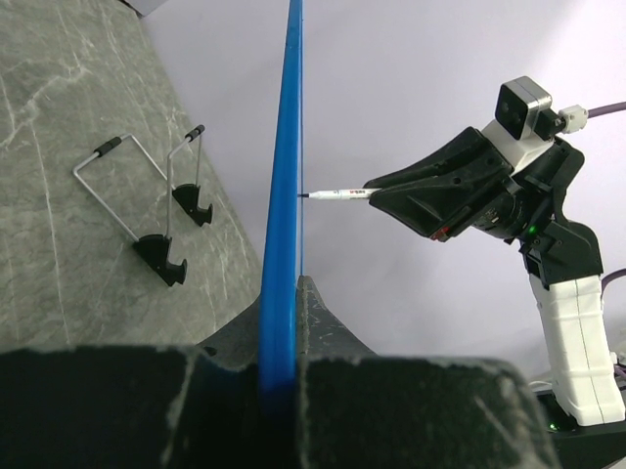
Can you tell how far point <257, 142> is from the camera?
[1] 169 mm
[2] 281 mm
[3] 466 mm
[4] 774 mm
-> [4] 774 mm
I wonder if point <399, 272> is further away from the camera than point <277, 325>.
[1] No
[2] Yes
-> [2] Yes
Figure out whether point <502, 70> or point <562, 311> is nearer the camera.
[1] point <562, 311>
[2] point <502, 70>
-> [1] point <562, 311>
Range to point <546, 18>?
[1] 667 mm
[2] 1401 mm
[3] 318 mm
-> [1] 667 mm
Report the depth value at point <395, 239>.
[1] 765 mm
[2] 441 mm
-> [1] 765 mm
